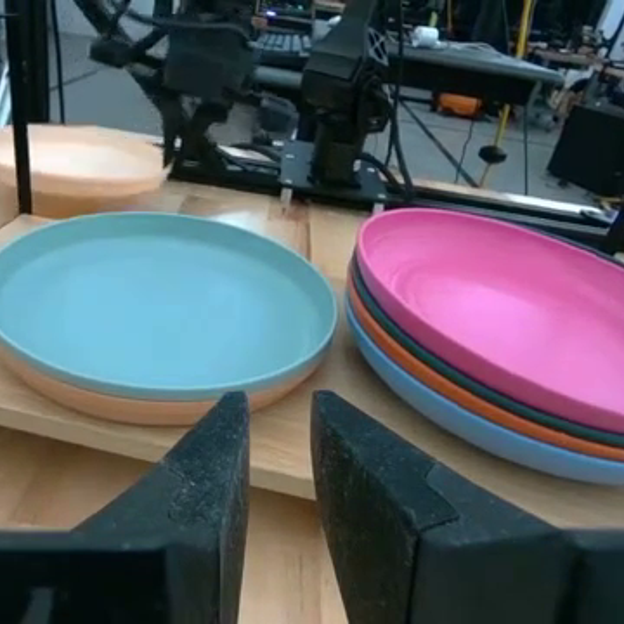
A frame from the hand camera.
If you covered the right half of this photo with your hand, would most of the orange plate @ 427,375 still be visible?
no

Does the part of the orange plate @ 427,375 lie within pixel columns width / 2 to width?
yes

